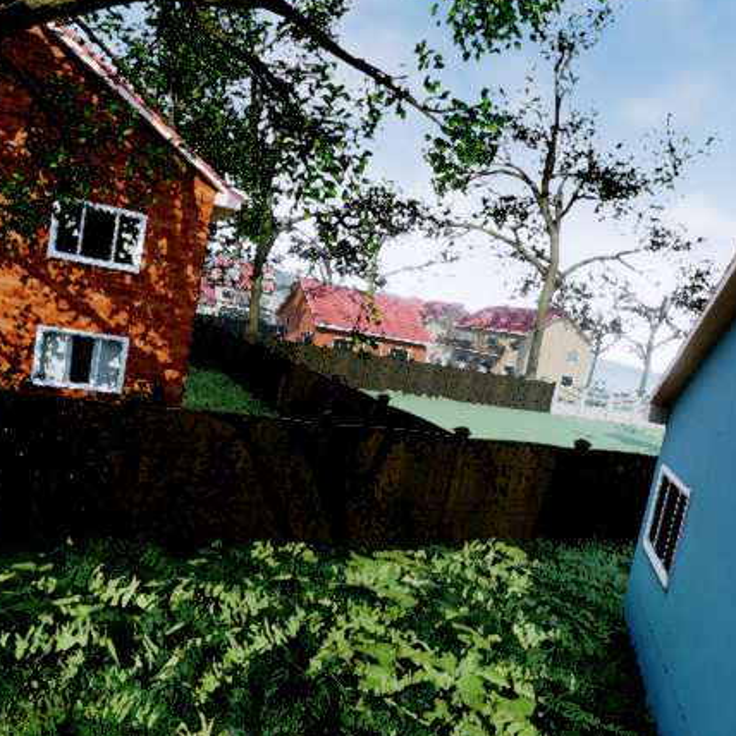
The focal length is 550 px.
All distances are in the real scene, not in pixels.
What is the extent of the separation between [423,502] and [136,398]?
599cm

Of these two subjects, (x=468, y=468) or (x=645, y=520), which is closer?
(x=645, y=520)

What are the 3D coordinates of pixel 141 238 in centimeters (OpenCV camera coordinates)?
(-551, -314, 1298)

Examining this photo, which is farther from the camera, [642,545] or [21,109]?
[21,109]

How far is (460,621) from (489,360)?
60125 mm

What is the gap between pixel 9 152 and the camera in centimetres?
1154

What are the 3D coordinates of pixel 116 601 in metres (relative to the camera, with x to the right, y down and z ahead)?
(-3.35, 3.08, 7.03)

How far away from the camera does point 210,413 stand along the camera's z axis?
8.99 m

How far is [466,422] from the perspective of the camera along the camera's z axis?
30808 millimetres

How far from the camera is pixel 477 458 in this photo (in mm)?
11658

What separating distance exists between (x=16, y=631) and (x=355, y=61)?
812 cm

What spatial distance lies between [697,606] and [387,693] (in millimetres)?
3721

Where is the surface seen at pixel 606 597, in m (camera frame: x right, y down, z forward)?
(4.47, 4.36, 10.74)

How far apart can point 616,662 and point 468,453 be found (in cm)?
445

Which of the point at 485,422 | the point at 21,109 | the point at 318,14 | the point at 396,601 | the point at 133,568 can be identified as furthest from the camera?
the point at 485,422

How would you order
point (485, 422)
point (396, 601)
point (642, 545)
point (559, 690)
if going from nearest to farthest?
point (559, 690) → point (396, 601) → point (642, 545) → point (485, 422)

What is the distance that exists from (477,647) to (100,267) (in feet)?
36.8

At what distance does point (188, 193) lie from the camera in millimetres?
13333

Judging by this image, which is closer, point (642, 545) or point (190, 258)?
point (642, 545)

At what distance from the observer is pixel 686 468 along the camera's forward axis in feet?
26.7

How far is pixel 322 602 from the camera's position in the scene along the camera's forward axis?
8.16 m

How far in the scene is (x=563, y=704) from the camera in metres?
7.00

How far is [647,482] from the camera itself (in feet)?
46.6
